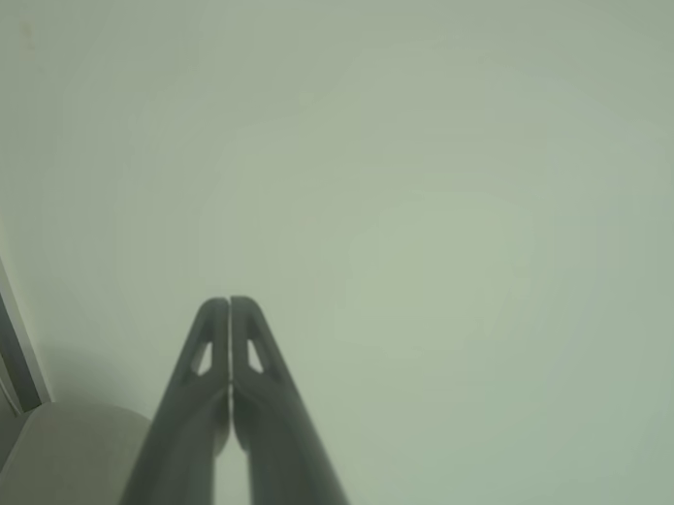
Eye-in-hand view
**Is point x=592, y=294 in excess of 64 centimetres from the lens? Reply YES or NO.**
YES

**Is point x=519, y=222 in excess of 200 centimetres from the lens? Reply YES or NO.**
NO

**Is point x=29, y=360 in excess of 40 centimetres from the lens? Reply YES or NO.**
YES

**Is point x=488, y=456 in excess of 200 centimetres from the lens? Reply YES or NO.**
NO

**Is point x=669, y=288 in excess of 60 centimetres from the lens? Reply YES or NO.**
YES

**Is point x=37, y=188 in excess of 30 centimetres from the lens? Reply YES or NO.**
YES

